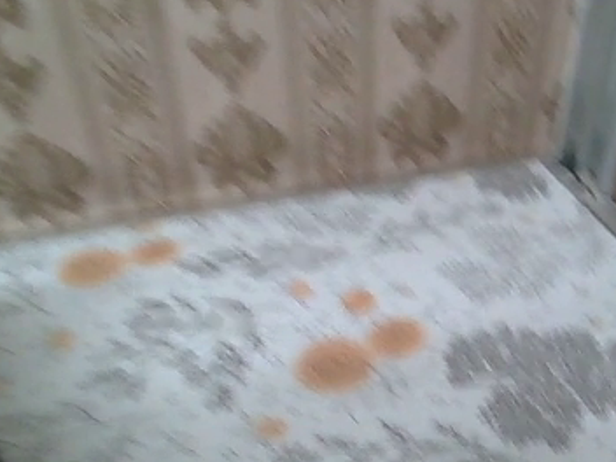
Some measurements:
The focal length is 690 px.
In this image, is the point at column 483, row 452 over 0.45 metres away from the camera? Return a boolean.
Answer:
false
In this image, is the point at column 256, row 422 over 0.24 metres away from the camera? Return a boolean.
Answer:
true
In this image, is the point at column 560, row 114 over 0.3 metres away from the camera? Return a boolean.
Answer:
true
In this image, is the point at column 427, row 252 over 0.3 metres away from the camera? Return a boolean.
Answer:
true
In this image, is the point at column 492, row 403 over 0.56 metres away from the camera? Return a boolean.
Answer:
false
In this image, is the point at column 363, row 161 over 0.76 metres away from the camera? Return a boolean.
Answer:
false
